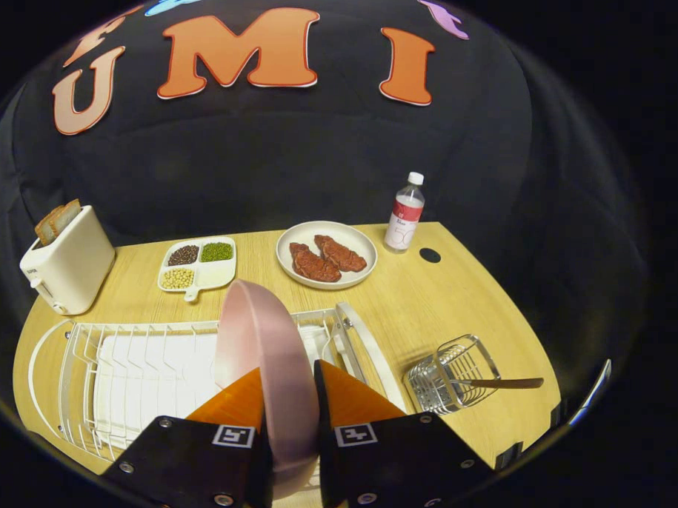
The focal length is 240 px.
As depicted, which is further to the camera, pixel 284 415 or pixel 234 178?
pixel 234 178

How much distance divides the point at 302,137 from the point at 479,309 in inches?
21.84

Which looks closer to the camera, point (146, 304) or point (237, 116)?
point (146, 304)

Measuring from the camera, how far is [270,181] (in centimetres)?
54.2

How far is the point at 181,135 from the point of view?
0.391m

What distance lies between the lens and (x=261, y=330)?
102 mm

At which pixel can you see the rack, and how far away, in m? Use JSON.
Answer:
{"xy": [123, 358], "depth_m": 0.211}

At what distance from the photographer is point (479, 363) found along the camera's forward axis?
307mm

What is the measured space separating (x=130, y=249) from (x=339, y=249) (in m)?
0.502

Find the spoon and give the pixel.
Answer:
(502, 383)

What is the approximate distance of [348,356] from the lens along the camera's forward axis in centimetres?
25.4

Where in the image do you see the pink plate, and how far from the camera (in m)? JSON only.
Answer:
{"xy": [265, 358], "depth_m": 0.089}

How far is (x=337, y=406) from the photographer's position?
8.4 centimetres

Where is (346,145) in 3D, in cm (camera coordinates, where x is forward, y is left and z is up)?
(52.6, -2.9, 29.5)

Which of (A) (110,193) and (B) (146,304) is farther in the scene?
(A) (110,193)

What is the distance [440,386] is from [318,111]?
0.596m

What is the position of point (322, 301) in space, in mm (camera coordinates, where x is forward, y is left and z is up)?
(391, 25, -90)

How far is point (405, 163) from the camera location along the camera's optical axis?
1.959 ft

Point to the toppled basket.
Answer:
(448,373)

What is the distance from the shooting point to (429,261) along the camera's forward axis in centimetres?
52.8

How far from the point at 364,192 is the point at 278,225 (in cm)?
25.4
